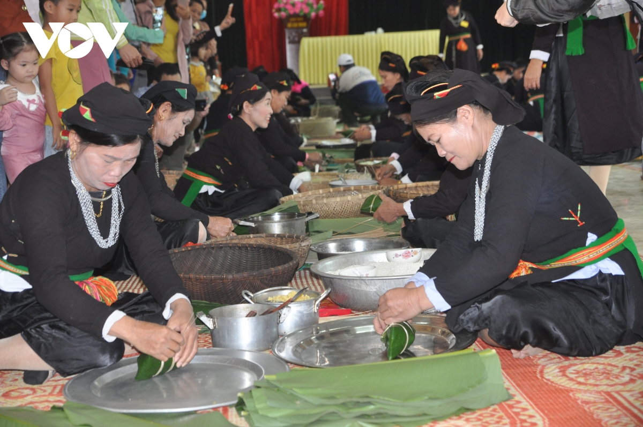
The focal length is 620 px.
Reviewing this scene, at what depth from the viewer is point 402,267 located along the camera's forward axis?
2.15 meters

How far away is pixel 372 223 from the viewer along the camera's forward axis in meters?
3.25

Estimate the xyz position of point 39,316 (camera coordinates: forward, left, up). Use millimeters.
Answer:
(1722, 778, -284)

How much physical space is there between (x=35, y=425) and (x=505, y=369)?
1.13m

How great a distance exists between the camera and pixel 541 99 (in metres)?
4.35

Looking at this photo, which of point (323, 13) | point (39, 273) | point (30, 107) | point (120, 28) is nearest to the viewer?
point (39, 273)

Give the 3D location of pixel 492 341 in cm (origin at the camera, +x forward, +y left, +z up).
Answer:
(177, -49, -36)

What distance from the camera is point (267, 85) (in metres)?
4.94

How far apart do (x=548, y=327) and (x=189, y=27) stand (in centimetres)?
500

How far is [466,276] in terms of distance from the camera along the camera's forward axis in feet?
5.16

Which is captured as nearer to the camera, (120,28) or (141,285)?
(141,285)

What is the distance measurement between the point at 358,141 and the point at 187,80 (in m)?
1.72

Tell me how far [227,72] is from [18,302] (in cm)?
375

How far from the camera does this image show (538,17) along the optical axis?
209 cm

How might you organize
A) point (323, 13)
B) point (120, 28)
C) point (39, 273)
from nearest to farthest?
point (39, 273) → point (120, 28) → point (323, 13)

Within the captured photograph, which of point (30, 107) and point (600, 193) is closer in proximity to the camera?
point (600, 193)

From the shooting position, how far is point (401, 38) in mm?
11852

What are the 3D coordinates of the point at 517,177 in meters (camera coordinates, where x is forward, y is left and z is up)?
(1.58, -0.50, 0.09)

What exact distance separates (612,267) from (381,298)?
2.13 ft

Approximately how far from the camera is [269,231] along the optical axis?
2.82m

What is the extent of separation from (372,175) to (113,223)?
2859 millimetres

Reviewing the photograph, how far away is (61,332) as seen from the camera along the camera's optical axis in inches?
66.0

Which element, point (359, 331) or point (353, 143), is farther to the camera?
point (353, 143)
